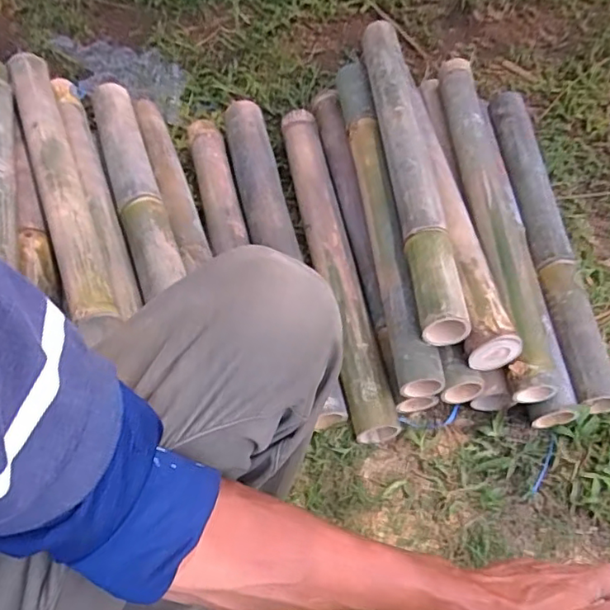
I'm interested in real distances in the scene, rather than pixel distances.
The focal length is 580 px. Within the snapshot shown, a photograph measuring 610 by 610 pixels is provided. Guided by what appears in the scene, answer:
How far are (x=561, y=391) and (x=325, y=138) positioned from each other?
23.17 inches

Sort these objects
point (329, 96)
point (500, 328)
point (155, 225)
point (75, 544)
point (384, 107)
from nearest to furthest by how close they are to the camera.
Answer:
point (75, 544) < point (500, 328) < point (155, 225) < point (384, 107) < point (329, 96)

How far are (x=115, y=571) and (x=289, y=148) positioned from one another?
856mm

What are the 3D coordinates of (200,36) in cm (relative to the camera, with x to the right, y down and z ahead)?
(-22.2, -55.1, 132.9)

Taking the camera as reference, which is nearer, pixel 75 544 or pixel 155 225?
pixel 75 544

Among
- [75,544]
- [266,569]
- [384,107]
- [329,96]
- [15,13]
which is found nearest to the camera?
[75,544]

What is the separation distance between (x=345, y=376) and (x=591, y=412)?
34.2 centimetres

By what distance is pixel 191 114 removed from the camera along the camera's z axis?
3.942ft

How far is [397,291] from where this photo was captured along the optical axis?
806mm

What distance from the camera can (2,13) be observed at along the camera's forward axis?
4.501 ft

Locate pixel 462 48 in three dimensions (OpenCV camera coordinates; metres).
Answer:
(0.335, -0.530, 1.334)

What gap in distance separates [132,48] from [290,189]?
0.51 meters

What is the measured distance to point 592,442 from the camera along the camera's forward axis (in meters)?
0.77

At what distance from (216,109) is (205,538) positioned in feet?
3.32

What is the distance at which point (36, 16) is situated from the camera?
1.36m

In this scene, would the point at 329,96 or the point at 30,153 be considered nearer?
the point at 30,153

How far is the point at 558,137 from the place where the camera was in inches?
45.44

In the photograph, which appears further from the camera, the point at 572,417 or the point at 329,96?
the point at 329,96

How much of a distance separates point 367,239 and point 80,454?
69.7cm

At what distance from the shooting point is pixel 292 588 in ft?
1.16

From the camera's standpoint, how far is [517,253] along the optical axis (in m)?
0.86

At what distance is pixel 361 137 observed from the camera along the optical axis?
99.1 centimetres

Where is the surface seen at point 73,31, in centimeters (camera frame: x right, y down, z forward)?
(-48.7, -55.6, 131.8)
